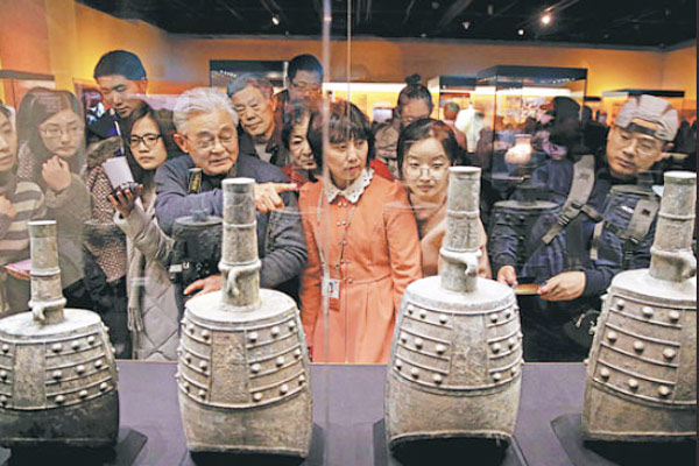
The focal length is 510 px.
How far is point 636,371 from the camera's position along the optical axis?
1195mm

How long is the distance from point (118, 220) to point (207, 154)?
1.57ft

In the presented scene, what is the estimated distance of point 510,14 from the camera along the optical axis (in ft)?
5.63

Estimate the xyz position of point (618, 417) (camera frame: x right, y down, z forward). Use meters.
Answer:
(0.65, 0.45, 1.24)

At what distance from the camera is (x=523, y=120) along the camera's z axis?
177 centimetres

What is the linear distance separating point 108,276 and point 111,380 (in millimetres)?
851

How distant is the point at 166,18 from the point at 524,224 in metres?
1.48

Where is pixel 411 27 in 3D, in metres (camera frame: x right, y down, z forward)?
(0.21, -0.71, 1.75)

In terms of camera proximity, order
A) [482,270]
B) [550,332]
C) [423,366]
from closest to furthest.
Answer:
1. [423,366]
2. [482,270]
3. [550,332]

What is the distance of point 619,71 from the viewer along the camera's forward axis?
1.60 meters

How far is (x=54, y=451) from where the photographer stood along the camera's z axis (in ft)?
4.16

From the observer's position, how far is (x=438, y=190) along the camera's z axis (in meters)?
1.88

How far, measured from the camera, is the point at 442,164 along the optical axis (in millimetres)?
1841

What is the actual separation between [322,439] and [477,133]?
3.68 ft

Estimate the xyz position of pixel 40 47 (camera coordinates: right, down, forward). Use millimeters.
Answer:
(-1128, -678, 1863)

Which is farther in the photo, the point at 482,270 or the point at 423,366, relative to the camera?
the point at 482,270

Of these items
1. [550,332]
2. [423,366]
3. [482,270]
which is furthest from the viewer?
[550,332]

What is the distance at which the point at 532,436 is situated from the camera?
1397mm

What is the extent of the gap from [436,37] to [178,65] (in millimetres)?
893

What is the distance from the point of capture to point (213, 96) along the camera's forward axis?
1785mm

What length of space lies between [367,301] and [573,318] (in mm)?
838

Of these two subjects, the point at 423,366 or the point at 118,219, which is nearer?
the point at 423,366
